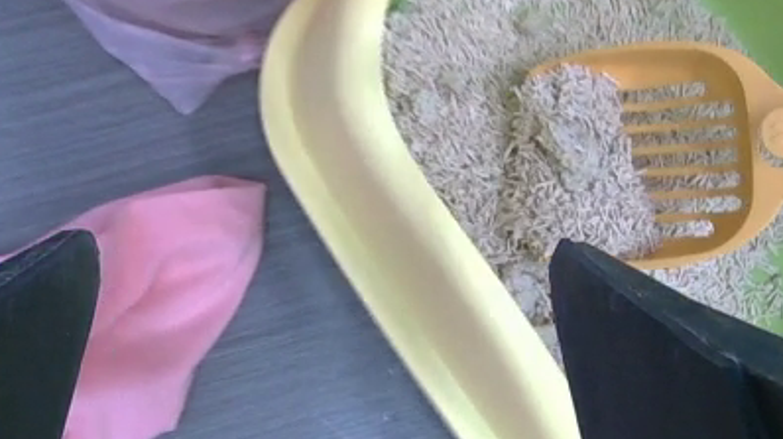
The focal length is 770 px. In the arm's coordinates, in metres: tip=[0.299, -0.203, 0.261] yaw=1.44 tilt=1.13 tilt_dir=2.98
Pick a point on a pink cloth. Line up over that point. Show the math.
Pink cloth: pixel (181, 247)
Where the gripper would land: (297, 316)
Error right in the image ≈ -0.057 m
Error up in the image ≈ 0.032 m
Image right, in the arm's axes = (cos(yaw), sin(yaw)) = (cos(1.44), sin(1.44)) = (0.130, 0.991)
Image up, in the arm's axes = (-sin(yaw), cos(yaw)) = (-0.991, 0.130)
Move = error right * image right + error up * image up = -0.057 * (0.130, 0.991) + 0.032 * (-0.991, 0.130) = (-0.039, -0.052) m
Goal = tip + move = (0.299, -0.203) + (-0.039, -0.052) = (0.260, -0.255) m
Length of the move = sqrt((-0.039)^2 + (-0.052)^2) = 0.065 m
Lined up to begin with (within 0.02 m)? 0.065 >= 0.02, so no
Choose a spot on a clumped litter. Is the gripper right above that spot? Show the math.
Clumped litter: pixel (522, 154)
Where the gripper would land: (297, 316)
Error right in the image ≈ 0.112 m
Error up in the image ≈ 0.081 m
Image right, in the arm's axes = (cos(yaw), sin(yaw)) = (cos(1.44), sin(1.44)) = (0.130, 0.991)
Image up, in the arm's axes = (-sin(yaw), cos(yaw)) = (-0.991, 0.130)
Move = error right * image right + error up * image up = 0.112 * (0.130, 0.991) + 0.081 * (-0.991, 0.130) = (-0.066, 0.122) m
Goal = tip + move = (0.299, -0.203) + (-0.066, 0.122) = (0.233, -0.081) m
Length of the move = sqrt((-0.066)^2 + 0.122^2) = 0.139 m
Lined up (within 0.02 m)? 0.139 >= 0.02, so no
